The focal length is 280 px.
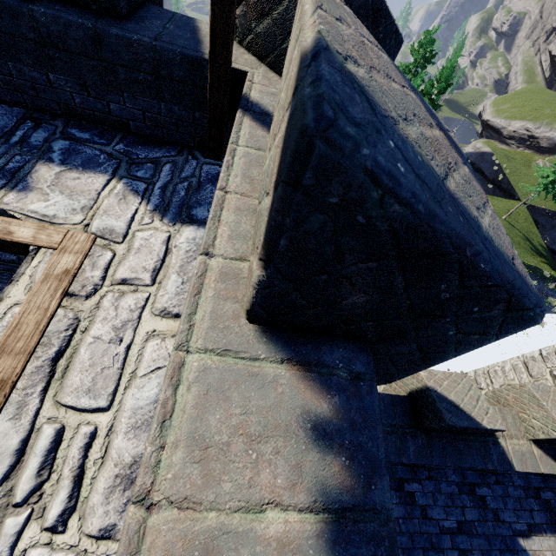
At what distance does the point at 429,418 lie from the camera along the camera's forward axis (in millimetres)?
5871

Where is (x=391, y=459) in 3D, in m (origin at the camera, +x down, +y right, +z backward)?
(3.73, 2.34, -5.73)

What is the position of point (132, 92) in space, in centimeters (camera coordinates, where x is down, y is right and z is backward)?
(-198, -155, -297)

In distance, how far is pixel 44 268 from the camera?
229 cm

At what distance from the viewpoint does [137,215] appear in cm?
278

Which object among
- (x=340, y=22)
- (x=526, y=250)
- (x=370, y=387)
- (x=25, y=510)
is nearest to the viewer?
(x=340, y=22)

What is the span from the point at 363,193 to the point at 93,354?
7.25 feet

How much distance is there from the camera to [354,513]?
1039mm

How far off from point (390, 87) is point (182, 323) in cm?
133

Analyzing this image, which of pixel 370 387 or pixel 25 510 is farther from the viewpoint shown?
pixel 25 510

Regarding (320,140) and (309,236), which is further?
(309,236)

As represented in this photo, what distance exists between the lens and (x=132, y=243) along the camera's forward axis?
2.60m

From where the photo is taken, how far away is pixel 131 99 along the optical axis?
9.97ft

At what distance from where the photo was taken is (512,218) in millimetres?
39156

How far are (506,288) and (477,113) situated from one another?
105 meters

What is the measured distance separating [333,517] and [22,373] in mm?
2118

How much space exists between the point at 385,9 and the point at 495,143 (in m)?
76.8

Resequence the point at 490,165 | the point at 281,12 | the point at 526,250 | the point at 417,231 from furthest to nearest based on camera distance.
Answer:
the point at 490,165, the point at 526,250, the point at 281,12, the point at 417,231

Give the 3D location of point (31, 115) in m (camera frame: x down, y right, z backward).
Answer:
(-1.86, -2.81, -3.18)

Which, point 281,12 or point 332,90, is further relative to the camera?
point 281,12

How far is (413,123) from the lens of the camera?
1.08 meters

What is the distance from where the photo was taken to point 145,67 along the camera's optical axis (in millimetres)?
2770

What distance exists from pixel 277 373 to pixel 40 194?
2.93m
